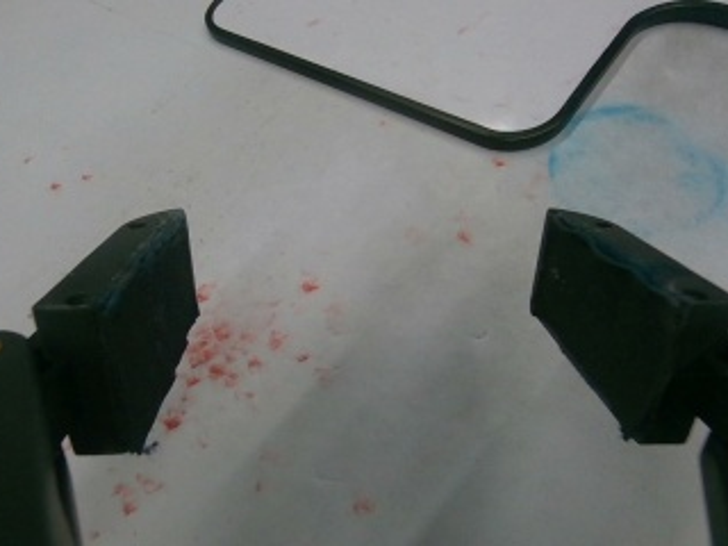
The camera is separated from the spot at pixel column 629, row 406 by 8.2 cm.
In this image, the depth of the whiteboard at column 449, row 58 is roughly 17.5 cm.
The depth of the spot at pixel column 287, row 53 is 18.8 cm.
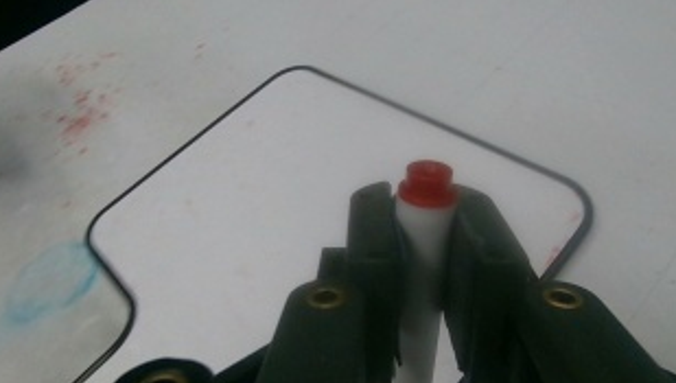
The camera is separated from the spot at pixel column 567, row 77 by 23.7 cm.
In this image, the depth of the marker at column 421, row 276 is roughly 9.2 cm.
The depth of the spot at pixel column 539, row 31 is 26.6 cm.
